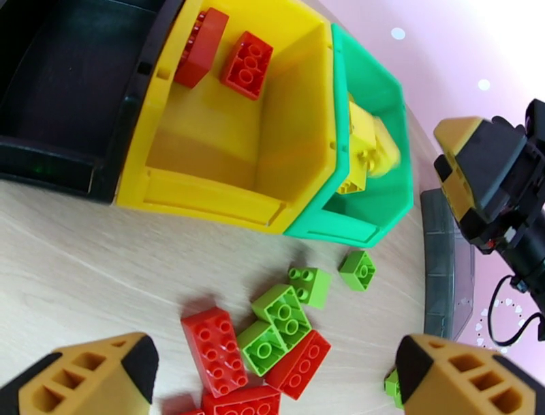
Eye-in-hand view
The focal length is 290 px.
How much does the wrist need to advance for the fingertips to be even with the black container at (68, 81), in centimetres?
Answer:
11.0 cm forward.
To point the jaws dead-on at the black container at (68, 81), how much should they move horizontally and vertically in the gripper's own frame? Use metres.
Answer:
In gripper coordinates, pointing the fingers straight at the black container at (68, 81) calls for a shift of 0.147 m to the left and 0.101 m up.
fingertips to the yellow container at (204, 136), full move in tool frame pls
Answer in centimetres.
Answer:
It's 5.5 cm to the left, 4.0 cm up and 15.4 cm forward.
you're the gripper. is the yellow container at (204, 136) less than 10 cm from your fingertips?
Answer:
no
